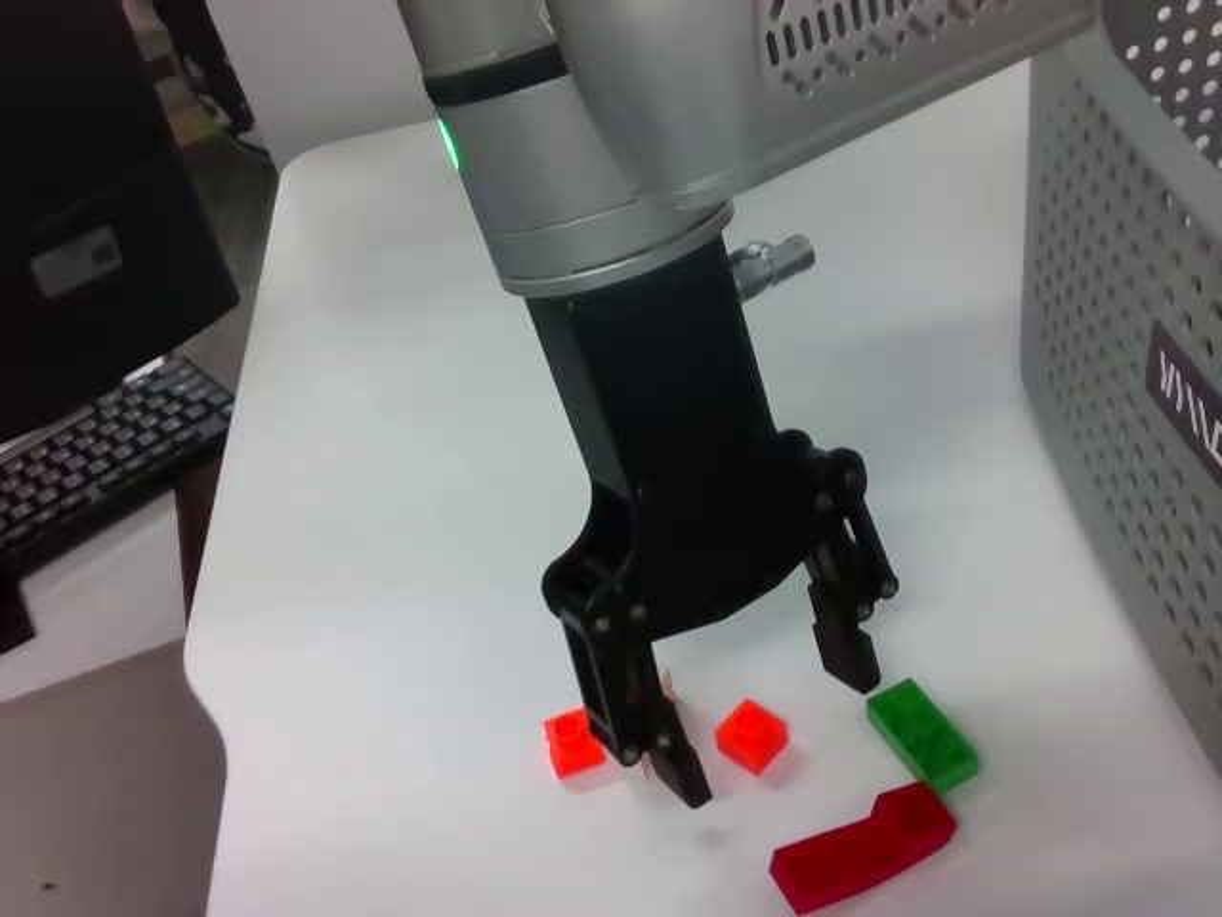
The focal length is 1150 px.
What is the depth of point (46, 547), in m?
0.761
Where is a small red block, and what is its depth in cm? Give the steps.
Pixel: (755, 730)
Opposite edges: (727, 714), (776, 756)
Span in the image = sqrt((776 - 727)**2 + (756 - 714)**2) = 65 px
True span ~ 1.9 cm
Distance = focal length * true span / span in the image = 1150 * 1.9 / 65 = 33.6 cm
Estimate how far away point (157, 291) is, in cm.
73.6
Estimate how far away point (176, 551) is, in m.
0.750
